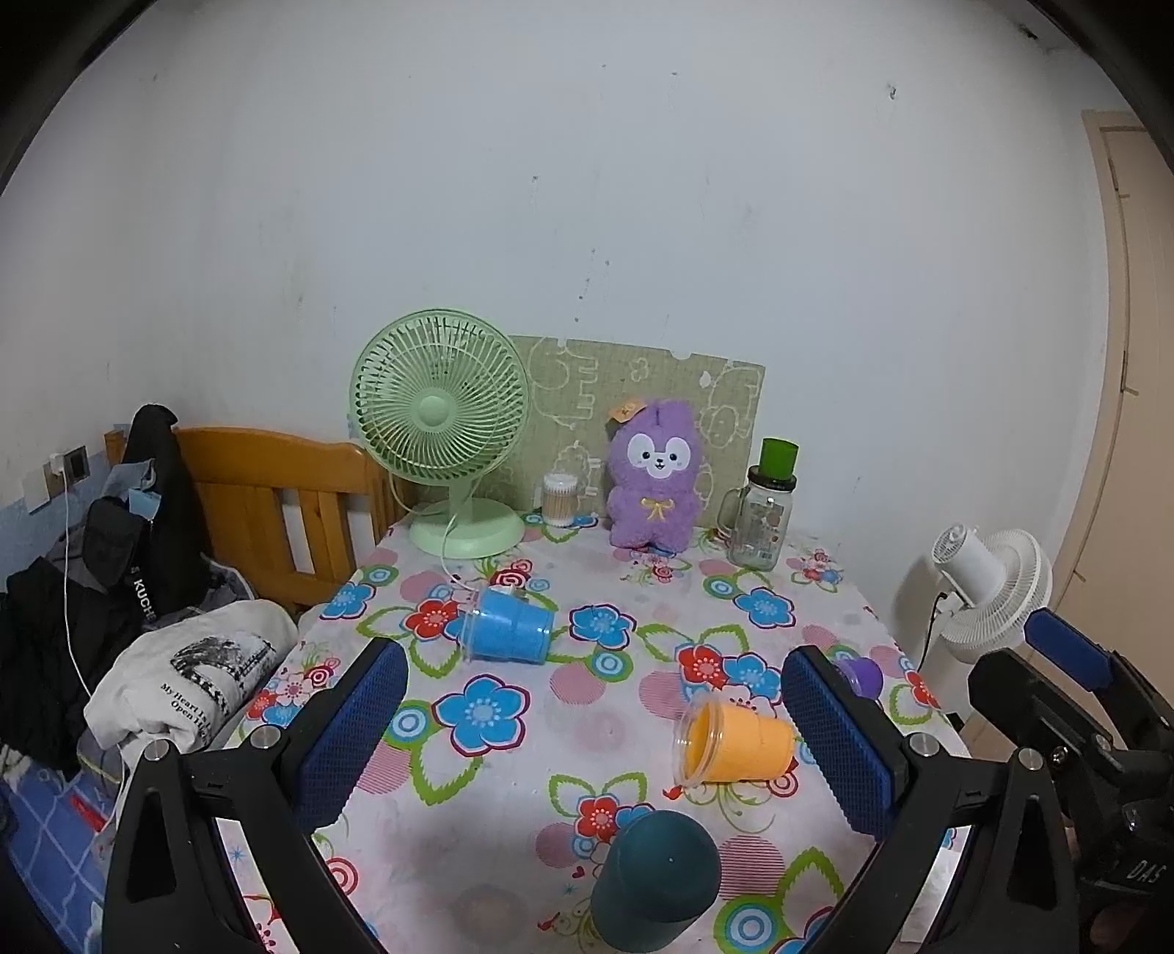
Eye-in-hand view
From this photo, how wide is the blue cup at (508, 628)? Answer in a sentence.
=> My estimate is 8.3 cm.
what's the real distance the green fan at (441, 434) to the orange cup at (736, 742)
Tell me briefly.
=> Somewhere around 42.6 cm.
Is the purple plush farther from the camera than the purple cup at (861, 674), or is it the other way around? Answer in a sentence.
=> The purple plush is farther.
Which is nearer in depth, the floral table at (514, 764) or the green fan? Tell me briefly.
=> The floral table, I think.
How far away does the wooden headboard sit from the point where this was shot? Tell me briefly.
=> Maybe 73.7 cm.
